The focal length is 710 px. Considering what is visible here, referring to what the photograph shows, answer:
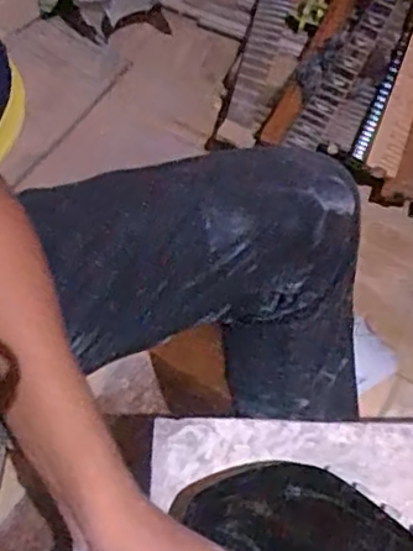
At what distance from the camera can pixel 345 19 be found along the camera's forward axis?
1372mm

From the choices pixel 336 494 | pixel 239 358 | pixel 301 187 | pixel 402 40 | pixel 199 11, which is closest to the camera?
pixel 301 187

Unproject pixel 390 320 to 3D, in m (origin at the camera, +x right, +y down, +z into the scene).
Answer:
(0.299, 0.073, 1.169)

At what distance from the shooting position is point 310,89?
1.282 metres

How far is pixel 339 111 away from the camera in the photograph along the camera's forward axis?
1255mm

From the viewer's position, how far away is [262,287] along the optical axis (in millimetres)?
578

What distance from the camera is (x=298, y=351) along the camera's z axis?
2.145ft

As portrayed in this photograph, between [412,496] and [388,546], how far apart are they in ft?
0.270

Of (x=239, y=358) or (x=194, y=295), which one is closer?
(x=194, y=295)

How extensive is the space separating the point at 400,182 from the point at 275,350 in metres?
0.682

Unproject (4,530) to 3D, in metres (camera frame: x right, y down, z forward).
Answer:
(-0.288, 0.363, 1.029)

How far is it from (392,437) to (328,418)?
0.062 metres

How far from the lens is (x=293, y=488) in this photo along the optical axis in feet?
2.006

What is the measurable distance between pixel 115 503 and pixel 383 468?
336mm

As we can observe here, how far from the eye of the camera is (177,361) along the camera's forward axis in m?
1.124

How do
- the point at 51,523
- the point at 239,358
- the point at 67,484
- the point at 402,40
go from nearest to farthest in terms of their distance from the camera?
the point at 67,484
the point at 239,358
the point at 51,523
the point at 402,40

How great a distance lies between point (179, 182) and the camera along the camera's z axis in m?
0.567

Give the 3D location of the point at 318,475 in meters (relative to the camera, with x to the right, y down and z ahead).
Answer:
(0.095, 0.170, 0.617)

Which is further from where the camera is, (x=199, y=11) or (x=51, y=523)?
(x=199, y=11)

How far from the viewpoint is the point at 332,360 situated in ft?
2.178

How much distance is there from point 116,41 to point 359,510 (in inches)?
44.39

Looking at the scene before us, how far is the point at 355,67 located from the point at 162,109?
38.1 centimetres

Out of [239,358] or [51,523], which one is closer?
[239,358]
